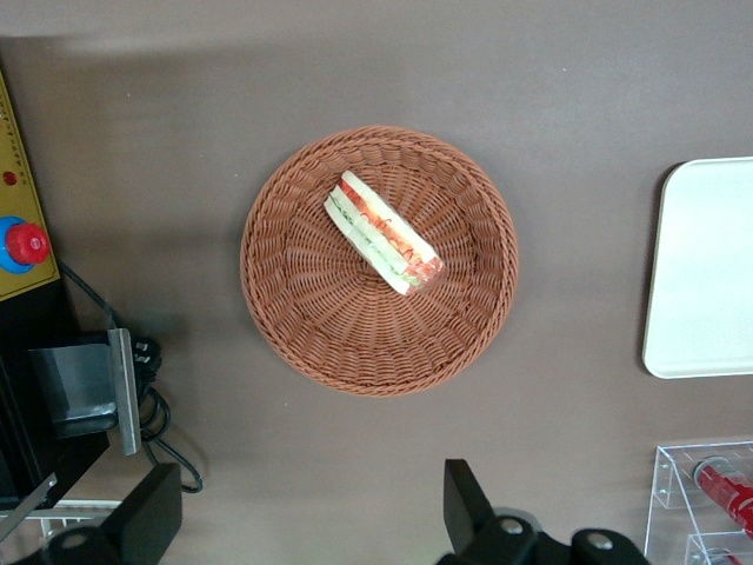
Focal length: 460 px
Before I pick it up, is the basket wider than 700 mm? Return a boolean.
False

distance camera the basket
516 mm.

